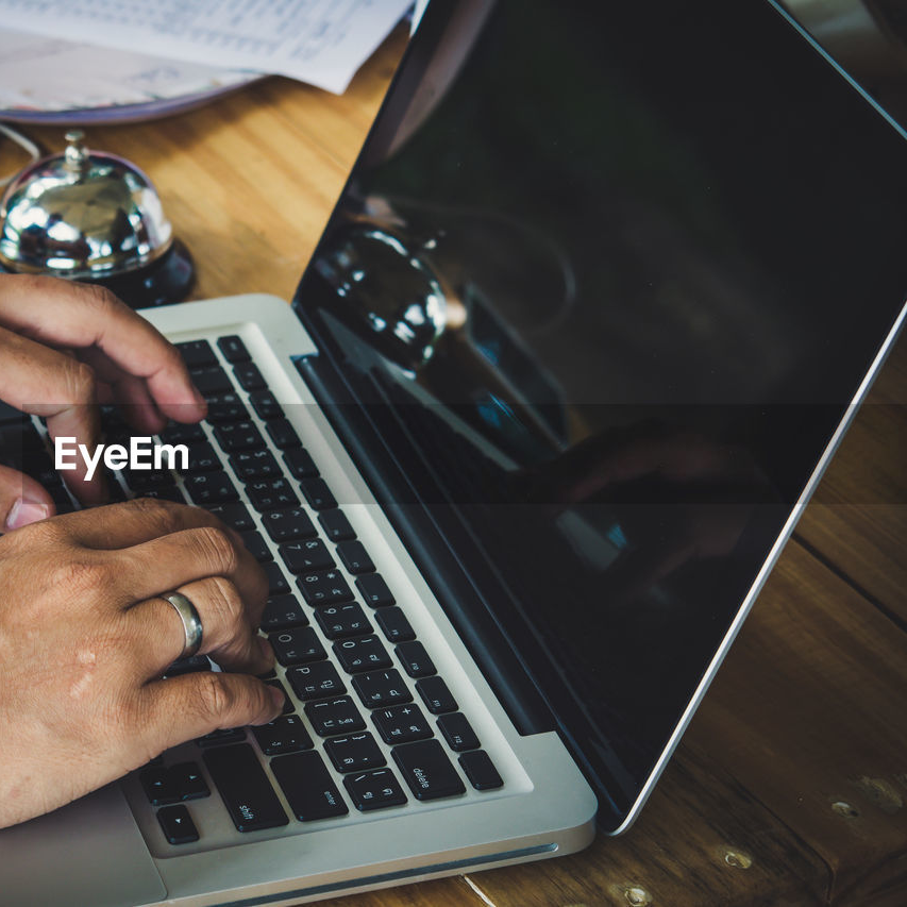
Is it the laptop keyboard at pixel [308, 625] or the service bell at pixel [89, 228] that's farther from the camera? Answer: The service bell.
Please tell me how long the service bell at pixel [89, 228] is. Answer: 79 mm.
How far is the black key at pixel [245, 787] away from the laptop keyboard at pixel [308, 625]? Answer: 67 mm.
